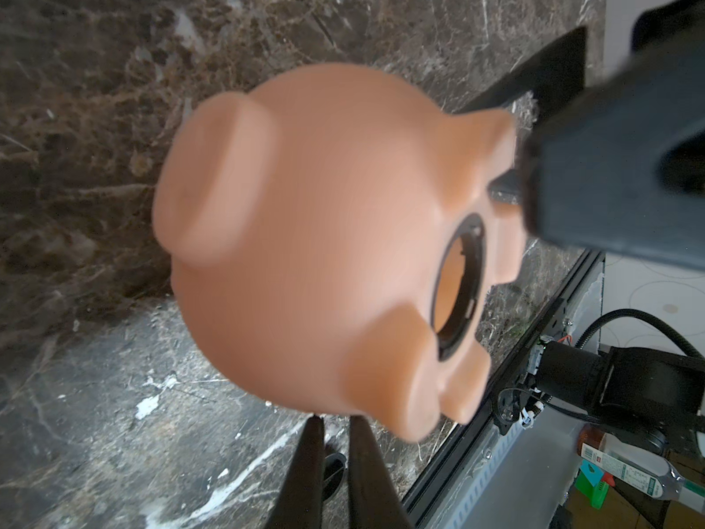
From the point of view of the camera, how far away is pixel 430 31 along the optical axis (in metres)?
0.203

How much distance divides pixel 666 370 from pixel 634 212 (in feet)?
1.272

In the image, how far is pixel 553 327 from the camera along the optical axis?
16.78 inches

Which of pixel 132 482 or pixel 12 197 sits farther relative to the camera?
pixel 132 482

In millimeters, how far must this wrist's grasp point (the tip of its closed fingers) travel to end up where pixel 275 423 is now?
91

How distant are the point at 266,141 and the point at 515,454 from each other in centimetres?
52.0

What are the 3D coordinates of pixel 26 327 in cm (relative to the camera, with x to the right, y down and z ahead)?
(-11.4, 2.1, 9.7)

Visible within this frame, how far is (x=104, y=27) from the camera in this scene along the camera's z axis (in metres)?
0.099

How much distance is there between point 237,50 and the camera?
0.418 feet

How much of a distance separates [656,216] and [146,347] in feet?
0.515

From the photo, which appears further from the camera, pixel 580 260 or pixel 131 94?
pixel 580 260

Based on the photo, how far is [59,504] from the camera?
0.109m

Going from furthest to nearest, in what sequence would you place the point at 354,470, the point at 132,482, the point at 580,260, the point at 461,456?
the point at 580,260 → the point at 461,456 → the point at 132,482 → the point at 354,470

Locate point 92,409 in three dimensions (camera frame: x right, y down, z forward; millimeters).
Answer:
(-104, 54, 112)

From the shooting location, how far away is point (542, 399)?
0.394 metres

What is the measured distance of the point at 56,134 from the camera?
0.095m

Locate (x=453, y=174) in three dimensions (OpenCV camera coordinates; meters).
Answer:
(0.021, -0.018, 0.063)

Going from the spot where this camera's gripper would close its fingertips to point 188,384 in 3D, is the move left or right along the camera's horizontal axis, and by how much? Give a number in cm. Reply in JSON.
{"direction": "left", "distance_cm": 7.2}

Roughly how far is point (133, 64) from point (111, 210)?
0.052 metres

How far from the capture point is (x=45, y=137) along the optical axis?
9.3 cm

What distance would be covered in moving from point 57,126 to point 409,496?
338 millimetres

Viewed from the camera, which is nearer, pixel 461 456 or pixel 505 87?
pixel 505 87

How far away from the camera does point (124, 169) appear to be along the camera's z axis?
108mm

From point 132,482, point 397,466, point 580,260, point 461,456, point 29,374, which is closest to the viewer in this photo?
point 29,374

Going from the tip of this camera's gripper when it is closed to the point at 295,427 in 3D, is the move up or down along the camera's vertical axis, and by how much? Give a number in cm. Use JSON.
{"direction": "down", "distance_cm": 4.3}

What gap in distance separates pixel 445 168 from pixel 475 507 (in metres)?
0.439

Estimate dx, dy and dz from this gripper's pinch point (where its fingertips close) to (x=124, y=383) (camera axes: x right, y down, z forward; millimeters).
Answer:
(-90, -4, 23)
